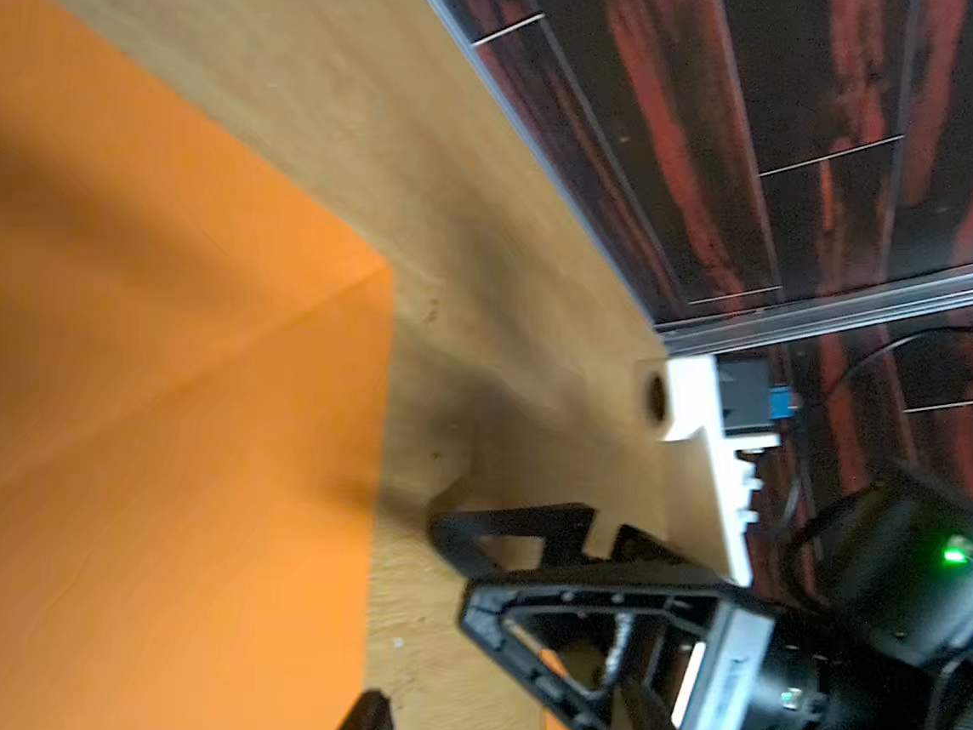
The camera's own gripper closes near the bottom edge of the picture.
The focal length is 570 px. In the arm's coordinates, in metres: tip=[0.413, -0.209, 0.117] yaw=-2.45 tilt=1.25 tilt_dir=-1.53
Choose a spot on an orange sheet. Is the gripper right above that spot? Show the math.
Orange sheet: pixel (24, 333)
Going straight down, the gripper lands at: (119, 693)
Error right in the image ≈ -0.041 m
Error up in the image ≈ 0.074 m
Image right, in the arm's axes = (cos(yaw), sin(yaw)) = (cos(-2.45), sin(-2.45)) = (-0.770, -0.638)
Image up, in the arm's axes = (-sin(yaw), cos(yaw)) = (0.638, -0.770)
Move = error right × image right + error up × image up = -0.041 × (-0.770, -0.638) + 0.074 × (0.638, -0.770) = (0.079, -0.031) m
Goal = tip + move = (0.413, -0.209) + (0.079, -0.031) = (0.492, -0.240) m
Distance to move = √(0.079² + (-0.031)²) = 0.085 m
Lined up (within 0.02 m)? 0.085 ≥ 0.02, so no
